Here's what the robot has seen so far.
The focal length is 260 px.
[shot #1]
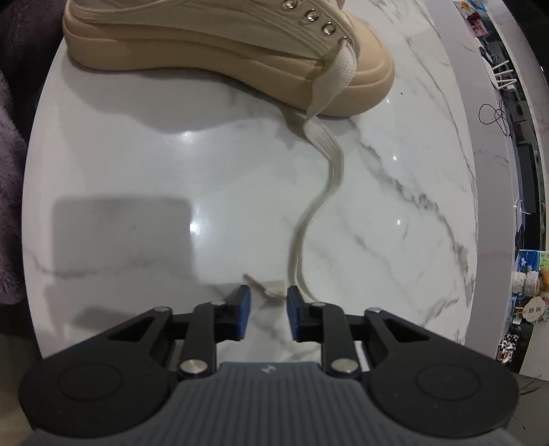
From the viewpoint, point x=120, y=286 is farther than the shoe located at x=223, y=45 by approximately two centimetres.
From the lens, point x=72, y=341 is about twelve centimetres away.
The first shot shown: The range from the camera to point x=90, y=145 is thirteen centimetres.
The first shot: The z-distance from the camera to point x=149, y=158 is fourteen centimetres.
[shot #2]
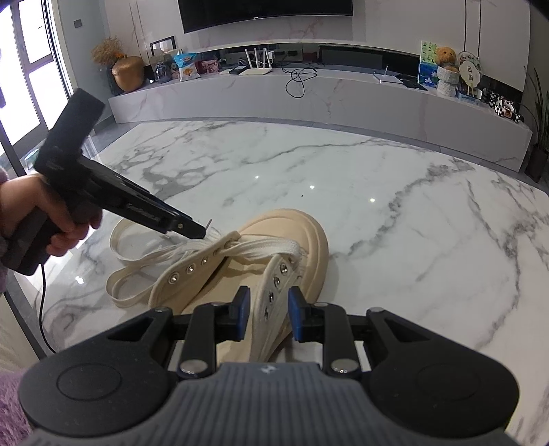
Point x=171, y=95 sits one hundred seventy-four centimetres from the camera.
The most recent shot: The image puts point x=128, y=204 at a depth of nineteen centimetres.
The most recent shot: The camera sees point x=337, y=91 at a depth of one hundred twenty-nine centimetres.
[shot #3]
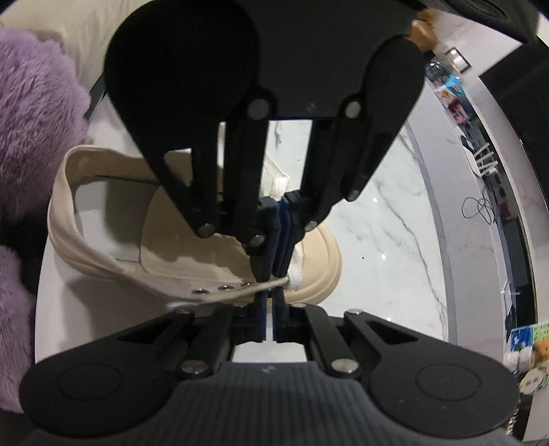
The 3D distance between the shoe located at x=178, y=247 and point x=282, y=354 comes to fourteen centimetres.
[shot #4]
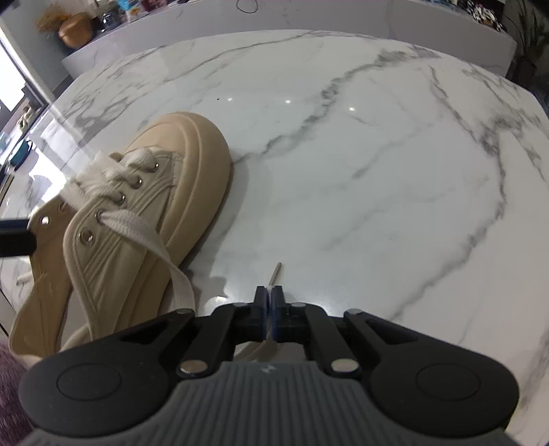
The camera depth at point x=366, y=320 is eight centimetres.
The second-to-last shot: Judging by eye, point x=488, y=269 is ninety-eight centimetres from the camera.
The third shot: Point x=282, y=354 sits twenty-three centimetres from the camera.
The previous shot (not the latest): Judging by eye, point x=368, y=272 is thirty-one centimetres from the camera.
